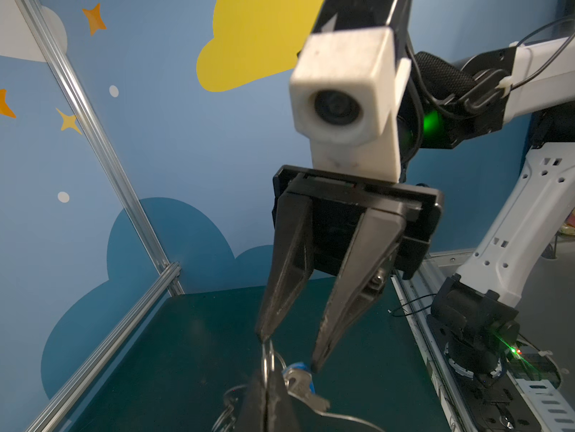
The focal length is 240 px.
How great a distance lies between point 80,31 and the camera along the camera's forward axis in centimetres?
54.8

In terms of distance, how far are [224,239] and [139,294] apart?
0.28 m

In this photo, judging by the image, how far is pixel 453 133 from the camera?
233 millimetres

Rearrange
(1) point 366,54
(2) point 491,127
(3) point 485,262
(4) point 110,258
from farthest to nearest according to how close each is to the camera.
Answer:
(4) point 110,258, (3) point 485,262, (2) point 491,127, (1) point 366,54

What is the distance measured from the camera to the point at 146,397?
0.45m

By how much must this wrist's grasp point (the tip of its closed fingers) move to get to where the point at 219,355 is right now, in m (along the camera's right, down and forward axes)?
(-0.147, 0.237, 0.427)

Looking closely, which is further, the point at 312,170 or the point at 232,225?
the point at 232,225

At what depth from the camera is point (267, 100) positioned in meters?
0.57

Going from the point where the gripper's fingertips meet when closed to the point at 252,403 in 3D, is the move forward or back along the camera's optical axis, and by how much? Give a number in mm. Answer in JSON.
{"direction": "back", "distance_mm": 20}

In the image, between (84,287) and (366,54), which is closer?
(366,54)

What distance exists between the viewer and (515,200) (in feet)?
1.18

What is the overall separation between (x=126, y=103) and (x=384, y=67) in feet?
2.30

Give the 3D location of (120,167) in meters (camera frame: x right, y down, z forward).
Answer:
(-0.464, -0.125, 0.639)

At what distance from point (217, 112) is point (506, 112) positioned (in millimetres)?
517

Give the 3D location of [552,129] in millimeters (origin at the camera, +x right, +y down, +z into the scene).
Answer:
(311, -94, 332)

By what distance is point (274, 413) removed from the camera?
0.07 m

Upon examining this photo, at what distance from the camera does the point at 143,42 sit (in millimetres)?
550

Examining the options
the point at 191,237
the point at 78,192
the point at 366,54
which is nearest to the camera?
the point at 366,54

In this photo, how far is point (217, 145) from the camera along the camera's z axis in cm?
61.1

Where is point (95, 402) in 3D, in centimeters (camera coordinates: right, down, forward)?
(-42.6, 38.3, 46.1)

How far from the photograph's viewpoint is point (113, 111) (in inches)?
23.56

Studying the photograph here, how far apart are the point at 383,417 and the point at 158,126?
73.1cm

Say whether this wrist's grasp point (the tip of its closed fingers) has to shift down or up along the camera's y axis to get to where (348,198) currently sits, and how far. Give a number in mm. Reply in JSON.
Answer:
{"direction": "up", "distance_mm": 68}

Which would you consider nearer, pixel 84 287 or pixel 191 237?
pixel 84 287

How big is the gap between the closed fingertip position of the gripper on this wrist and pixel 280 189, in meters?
0.12

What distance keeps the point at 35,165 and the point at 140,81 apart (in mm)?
285

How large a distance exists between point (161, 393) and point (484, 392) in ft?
1.87
